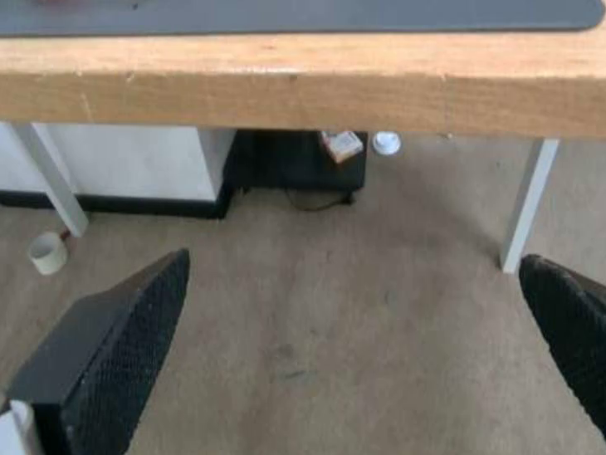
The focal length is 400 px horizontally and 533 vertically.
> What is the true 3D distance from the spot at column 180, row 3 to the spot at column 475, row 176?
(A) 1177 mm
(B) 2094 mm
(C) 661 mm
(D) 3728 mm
(A) 1177 mm
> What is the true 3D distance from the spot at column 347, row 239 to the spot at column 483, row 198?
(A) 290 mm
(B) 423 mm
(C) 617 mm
(B) 423 mm
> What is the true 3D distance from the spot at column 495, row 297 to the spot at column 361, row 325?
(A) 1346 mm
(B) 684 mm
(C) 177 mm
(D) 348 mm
(D) 348 mm
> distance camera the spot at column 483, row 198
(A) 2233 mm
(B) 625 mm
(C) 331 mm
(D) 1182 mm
(D) 1182 mm
